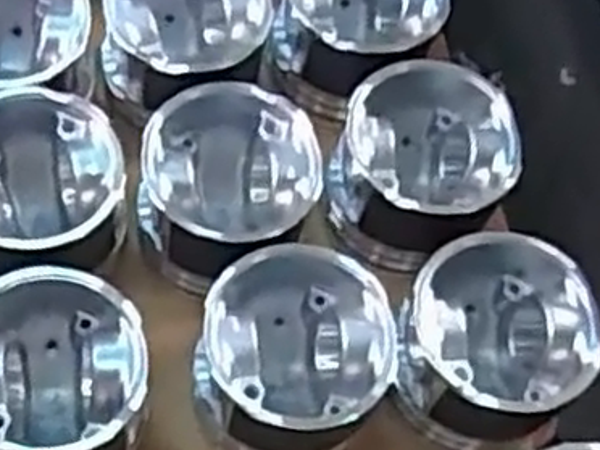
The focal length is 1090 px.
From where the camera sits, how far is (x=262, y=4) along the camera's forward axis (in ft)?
2.460

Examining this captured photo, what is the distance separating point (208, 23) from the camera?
30.17 inches

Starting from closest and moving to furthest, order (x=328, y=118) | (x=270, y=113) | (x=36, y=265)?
1. (x=36, y=265)
2. (x=270, y=113)
3. (x=328, y=118)

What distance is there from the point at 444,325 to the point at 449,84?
174mm

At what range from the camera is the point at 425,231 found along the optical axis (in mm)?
692

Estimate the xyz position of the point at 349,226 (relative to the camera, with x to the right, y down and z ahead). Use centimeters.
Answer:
(3.2, 0.1, 73.2)

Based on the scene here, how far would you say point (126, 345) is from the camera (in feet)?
2.013

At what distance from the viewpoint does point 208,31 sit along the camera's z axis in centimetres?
76.2

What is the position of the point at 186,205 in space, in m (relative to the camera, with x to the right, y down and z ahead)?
(-0.072, -0.012, 0.684)

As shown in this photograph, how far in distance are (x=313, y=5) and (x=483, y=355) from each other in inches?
10.28

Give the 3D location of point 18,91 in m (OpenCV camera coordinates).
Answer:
(-0.176, -0.084, 0.675)

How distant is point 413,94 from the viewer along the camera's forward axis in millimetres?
748

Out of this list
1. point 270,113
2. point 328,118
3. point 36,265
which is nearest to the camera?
point 36,265

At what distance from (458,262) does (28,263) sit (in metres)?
0.272

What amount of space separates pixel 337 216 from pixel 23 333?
234 millimetres

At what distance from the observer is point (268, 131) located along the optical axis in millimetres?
702

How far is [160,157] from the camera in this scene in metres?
0.677

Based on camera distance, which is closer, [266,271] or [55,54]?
[266,271]

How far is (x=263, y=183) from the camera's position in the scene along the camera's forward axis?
71.4 centimetres

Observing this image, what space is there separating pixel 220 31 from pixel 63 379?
0.878 ft

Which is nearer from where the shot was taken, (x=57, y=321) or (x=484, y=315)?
(x=57, y=321)

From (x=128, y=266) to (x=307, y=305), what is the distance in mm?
133

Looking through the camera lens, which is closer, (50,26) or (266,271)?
(266,271)
